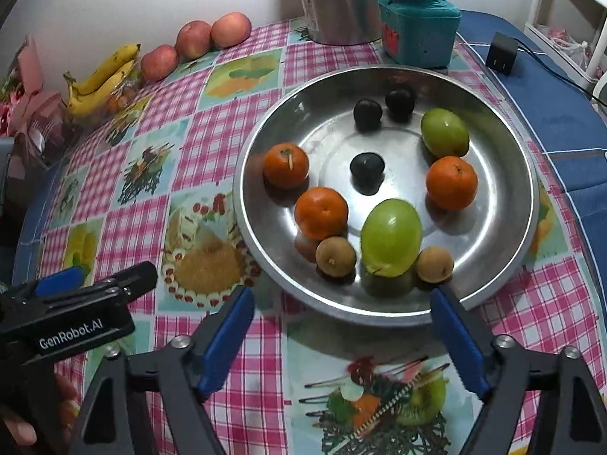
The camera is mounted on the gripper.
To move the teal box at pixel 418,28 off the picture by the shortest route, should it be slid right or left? Right
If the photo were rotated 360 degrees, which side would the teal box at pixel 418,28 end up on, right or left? Right
